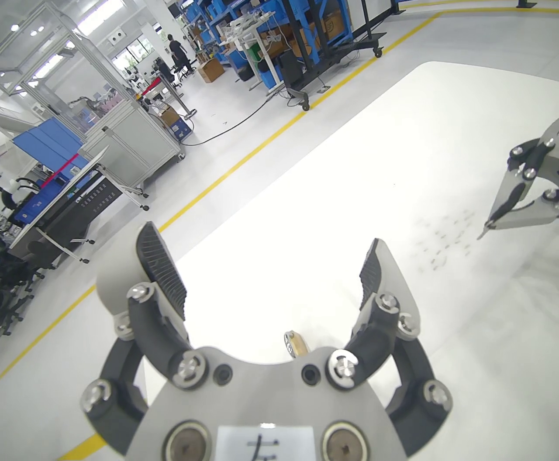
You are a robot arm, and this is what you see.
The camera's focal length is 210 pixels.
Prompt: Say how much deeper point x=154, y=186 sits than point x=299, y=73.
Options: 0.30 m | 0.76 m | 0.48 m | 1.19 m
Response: 0.76 m

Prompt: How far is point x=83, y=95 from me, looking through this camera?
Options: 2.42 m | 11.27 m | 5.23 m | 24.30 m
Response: 2.42 m

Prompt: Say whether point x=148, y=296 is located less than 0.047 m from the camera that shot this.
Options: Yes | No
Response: No

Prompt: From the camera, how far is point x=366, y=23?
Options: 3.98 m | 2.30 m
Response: 2.30 m

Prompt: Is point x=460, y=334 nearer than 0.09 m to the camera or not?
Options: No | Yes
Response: No

